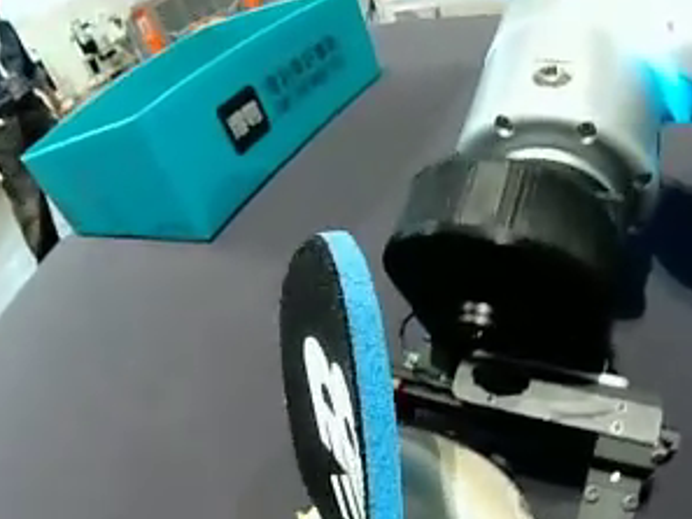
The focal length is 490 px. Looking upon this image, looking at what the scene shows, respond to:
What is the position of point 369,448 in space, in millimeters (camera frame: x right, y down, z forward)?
(4, 35, 86)

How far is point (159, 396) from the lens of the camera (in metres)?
0.321

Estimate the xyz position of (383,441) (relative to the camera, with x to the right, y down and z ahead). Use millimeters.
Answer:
(7, 33, 86)

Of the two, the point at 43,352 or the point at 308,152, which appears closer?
the point at 43,352

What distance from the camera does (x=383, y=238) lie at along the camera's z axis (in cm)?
36.8

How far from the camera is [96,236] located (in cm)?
57.7

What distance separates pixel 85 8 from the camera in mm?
6419

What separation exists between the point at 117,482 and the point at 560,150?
31.5 cm

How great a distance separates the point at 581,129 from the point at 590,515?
14.4cm

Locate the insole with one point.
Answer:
[343, 392]

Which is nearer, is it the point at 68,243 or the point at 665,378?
the point at 665,378

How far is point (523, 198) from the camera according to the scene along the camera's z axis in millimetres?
119

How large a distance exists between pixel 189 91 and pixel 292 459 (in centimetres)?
32.3

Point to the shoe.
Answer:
[467, 499]

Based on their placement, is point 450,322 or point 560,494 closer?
point 450,322

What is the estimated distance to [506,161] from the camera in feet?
0.416

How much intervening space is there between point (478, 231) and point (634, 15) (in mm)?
185

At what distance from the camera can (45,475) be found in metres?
0.302

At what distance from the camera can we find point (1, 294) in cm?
298.0
